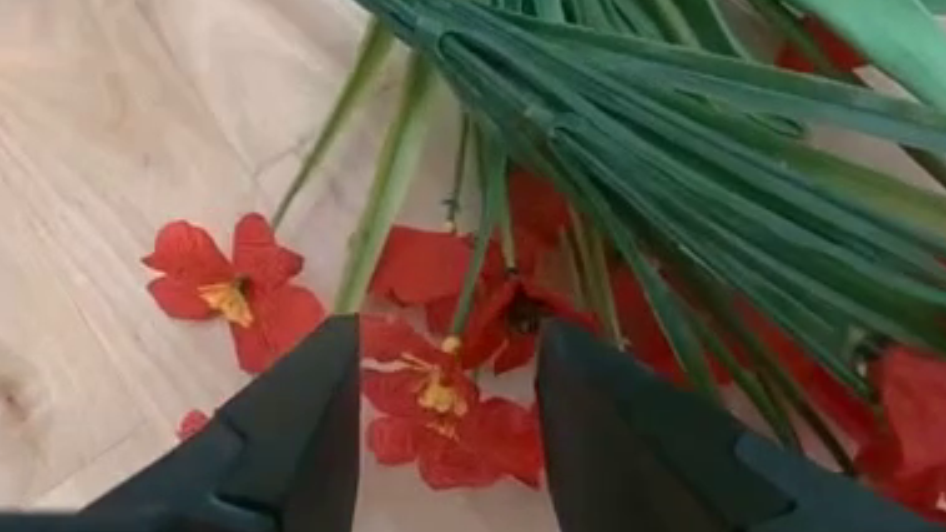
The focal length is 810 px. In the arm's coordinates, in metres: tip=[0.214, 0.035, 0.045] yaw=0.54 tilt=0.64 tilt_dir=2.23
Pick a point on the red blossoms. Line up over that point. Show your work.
Red blossoms: pixel (435, 388)
Going straight down, the gripper lands at: (452, 374)
Error right in the image ≈ -0.003 m
Error up in the image ≈ -0.003 m
Image right, in the arm's axes = (cos(yaw), sin(yaw)) = (cos(0.54), sin(0.54)) = (0.858, 0.514)
Image up, in the arm's axes = (-sin(yaw), cos(yaw)) = (-0.514, 0.858)
Move = error right × image right + error up × image up = -0.003 × (0.858, 0.514) + (-0.003) × (-0.514, 0.858) = (-0.001, -0.004) m
Target = tip + move = (0.214, 0.035) + (-0.001, -0.004) = (0.213, 0.031) m
Distance to move = √((-0.001)² + (-0.004)²) = 0.004 m
Lined up before moving (within 0.02 m)? 0.004 < 0.02, so yes
